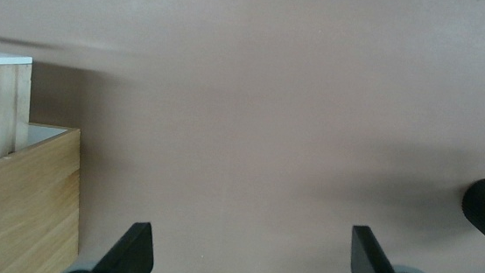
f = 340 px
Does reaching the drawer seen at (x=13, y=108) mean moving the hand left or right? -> left
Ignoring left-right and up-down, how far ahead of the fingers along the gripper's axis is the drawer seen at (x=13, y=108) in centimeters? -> 29.1 centimetres
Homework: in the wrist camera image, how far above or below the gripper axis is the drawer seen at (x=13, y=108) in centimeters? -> 2.8 centimetres up
